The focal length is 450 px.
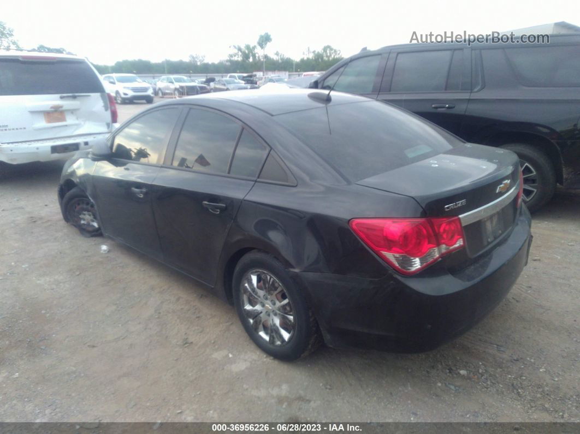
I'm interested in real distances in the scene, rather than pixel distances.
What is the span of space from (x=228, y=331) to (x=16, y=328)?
156 centimetres

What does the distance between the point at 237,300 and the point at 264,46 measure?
2940 inches

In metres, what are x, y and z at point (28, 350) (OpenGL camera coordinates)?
(-1.77, -0.90, -3.07)

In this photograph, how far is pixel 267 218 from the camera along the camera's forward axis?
260 cm

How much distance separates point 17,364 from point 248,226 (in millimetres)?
1778

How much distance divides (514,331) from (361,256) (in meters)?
1.50

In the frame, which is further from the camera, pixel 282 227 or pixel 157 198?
pixel 157 198

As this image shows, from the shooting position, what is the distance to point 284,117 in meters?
2.95

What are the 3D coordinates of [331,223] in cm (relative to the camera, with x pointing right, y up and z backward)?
(21, -3, -230)

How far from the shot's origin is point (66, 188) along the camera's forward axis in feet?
16.1

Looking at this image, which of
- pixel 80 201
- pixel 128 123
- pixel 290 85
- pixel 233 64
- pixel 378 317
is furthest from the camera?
pixel 233 64

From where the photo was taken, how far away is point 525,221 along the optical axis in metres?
3.02

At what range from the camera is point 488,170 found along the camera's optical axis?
2605 mm

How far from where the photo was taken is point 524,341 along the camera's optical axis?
291cm

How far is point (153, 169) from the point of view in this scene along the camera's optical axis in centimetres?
357

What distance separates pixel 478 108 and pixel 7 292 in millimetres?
4932

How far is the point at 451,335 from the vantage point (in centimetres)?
233

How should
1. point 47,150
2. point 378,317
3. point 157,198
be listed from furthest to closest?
point 47,150, point 157,198, point 378,317

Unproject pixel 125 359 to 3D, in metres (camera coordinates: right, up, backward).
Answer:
(-1.07, -0.93, -2.95)

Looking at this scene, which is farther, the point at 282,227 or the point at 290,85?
the point at 290,85

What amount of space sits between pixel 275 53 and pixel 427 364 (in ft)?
251

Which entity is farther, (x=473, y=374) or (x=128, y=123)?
(x=128, y=123)

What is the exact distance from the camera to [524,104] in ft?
15.3
